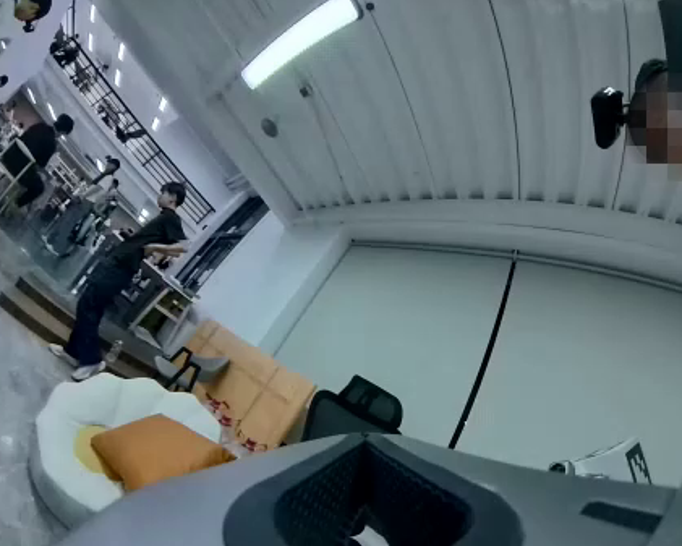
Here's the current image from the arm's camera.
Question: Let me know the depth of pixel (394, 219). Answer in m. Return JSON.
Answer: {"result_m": 2.33}

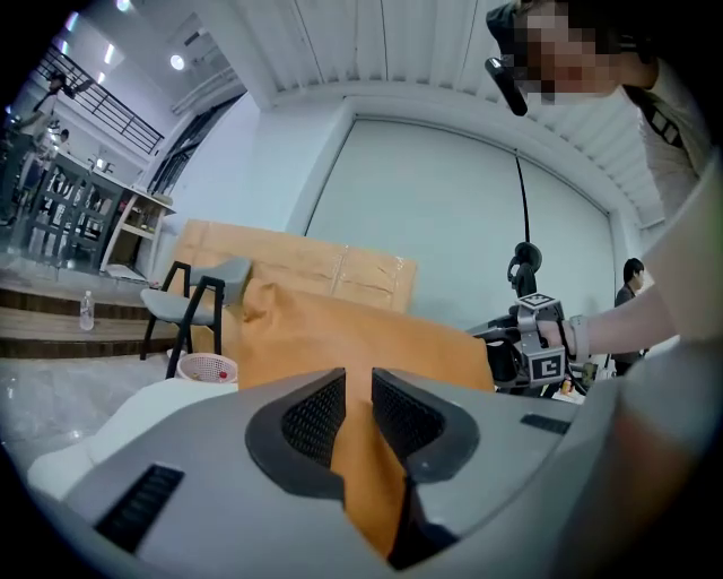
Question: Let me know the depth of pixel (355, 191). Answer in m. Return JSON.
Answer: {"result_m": 1.24}

